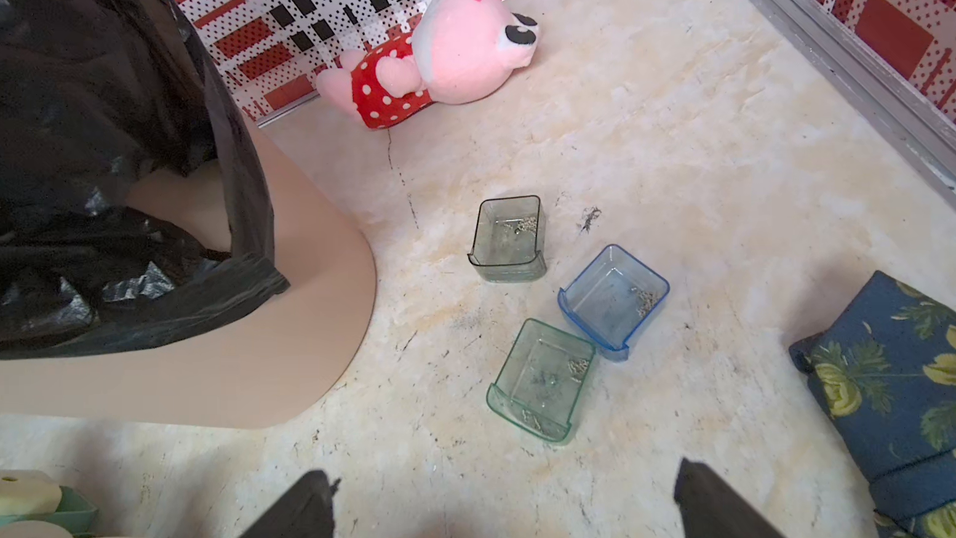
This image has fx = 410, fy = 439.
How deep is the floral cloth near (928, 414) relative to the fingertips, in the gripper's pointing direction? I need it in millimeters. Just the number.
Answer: 77
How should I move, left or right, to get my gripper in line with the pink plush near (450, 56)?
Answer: left
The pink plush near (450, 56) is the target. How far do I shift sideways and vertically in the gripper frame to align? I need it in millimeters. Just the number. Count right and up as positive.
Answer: -47, 79
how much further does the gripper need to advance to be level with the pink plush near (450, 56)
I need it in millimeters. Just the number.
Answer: 332
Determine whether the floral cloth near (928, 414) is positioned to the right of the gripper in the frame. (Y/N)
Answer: Y
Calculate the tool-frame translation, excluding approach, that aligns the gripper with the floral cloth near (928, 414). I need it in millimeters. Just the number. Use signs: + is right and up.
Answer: 191, -51
